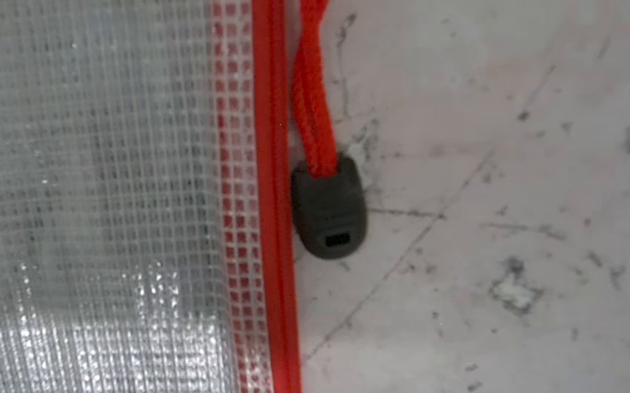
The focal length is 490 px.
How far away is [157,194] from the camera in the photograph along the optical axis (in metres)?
0.105

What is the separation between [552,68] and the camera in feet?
0.367

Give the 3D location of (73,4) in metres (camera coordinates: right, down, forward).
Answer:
(-0.049, -0.037, 0.091)

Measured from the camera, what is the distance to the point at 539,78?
0.112 metres

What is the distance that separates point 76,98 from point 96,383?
0.068 m

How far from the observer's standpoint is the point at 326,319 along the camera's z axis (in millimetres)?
120

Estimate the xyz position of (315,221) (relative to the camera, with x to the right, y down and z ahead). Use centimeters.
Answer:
(-0.1, 0.5, 10.8)

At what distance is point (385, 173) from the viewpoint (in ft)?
0.368

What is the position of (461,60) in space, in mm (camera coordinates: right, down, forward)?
(27, -25, 108)

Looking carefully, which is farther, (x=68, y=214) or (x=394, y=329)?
(x=394, y=329)

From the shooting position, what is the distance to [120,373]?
116mm

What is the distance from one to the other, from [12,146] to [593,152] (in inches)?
4.83

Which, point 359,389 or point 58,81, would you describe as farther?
point 359,389

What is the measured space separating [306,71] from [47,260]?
0.234 feet

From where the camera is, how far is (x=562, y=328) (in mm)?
129

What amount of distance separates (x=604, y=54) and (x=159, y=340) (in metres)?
0.109

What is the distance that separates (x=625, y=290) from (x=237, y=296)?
0.278 ft

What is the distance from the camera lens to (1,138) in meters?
0.095

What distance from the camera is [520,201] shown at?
0.119 metres

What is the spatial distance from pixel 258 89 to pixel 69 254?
5.7cm
